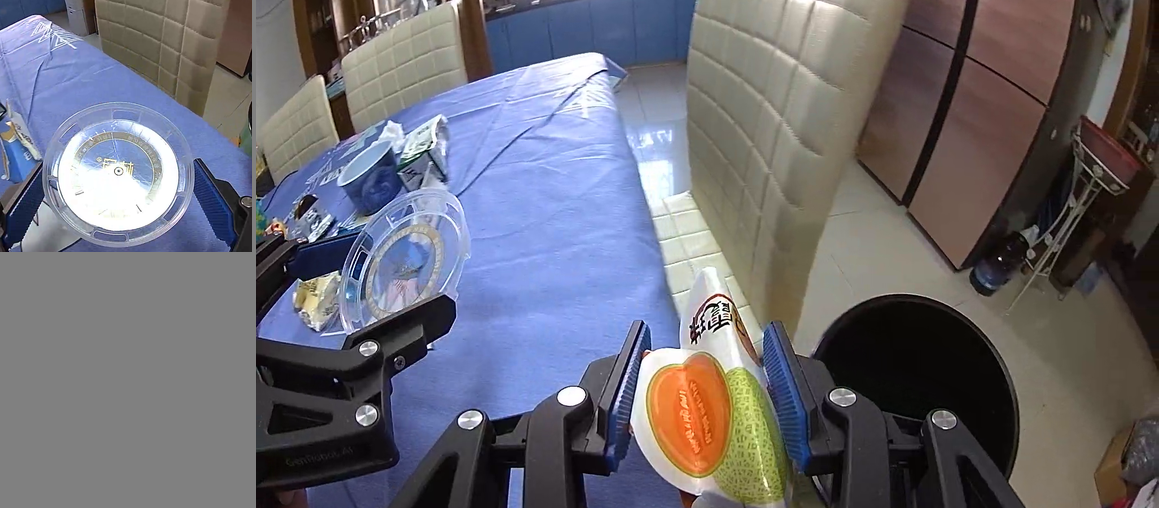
The torn blue-and-white wrapper at x=16, y=147 and the blue-clothed worktop at x=61, y=70: distance? A rough figure will do.
Answer: 6 in
Camera distance of the cream quilted chair at x=161, y=18? A rough figure will do.
Answer: 15 in
depth from camera for the torn blue-and-white wrapper at x=16, y=147
A rough figure will do.
Answer: 7 in
For my depth test, please say which of point x=29, y=189 and the blue-clothed worktop at x=61, y=70 is the farther object.
Answer: the blue-clothed worktop at x=61, y=70
How much is the distance from point x=38, y=127 to the cream quilted chair at x=161, y=18? A rough figure will do.
Answer: 13 in
What's the 3D distance point x=166, y=95 to point x=236, y=131? A rough figure will do.
Answer: 40 in
